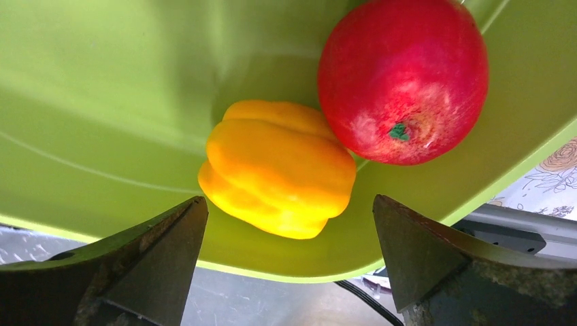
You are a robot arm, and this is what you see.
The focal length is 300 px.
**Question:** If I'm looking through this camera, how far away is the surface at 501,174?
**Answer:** 4.9 in

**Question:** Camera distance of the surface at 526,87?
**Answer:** 4.9 in

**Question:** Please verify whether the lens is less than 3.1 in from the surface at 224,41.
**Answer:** no

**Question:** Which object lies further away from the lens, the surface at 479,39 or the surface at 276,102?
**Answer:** the surface at 276,102

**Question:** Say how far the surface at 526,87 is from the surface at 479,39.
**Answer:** 1.3 in

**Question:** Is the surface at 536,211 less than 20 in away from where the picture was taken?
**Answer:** yes

